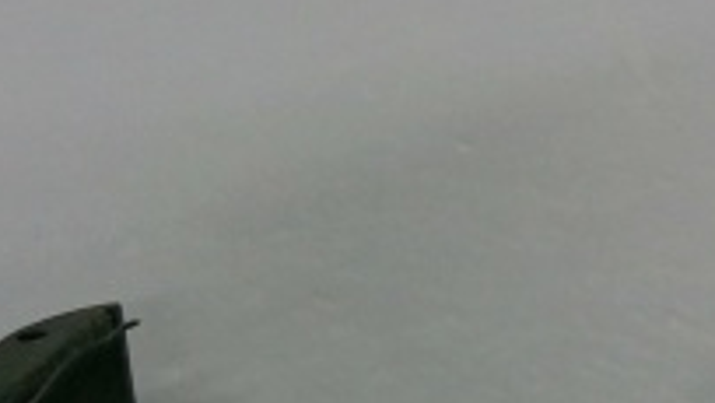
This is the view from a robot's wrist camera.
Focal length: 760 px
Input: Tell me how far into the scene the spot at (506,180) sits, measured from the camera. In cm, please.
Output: 11.7
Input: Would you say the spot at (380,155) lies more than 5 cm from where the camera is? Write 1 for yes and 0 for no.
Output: 1
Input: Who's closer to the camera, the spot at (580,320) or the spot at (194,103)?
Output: spot at (580,320)
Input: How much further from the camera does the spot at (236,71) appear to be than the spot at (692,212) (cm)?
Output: 2.5
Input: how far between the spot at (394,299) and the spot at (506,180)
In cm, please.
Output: 2.7
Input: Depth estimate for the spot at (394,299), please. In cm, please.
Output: 10.7
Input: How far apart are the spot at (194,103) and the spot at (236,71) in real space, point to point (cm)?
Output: 0.9
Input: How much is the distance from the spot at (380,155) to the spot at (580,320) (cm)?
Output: 4.1
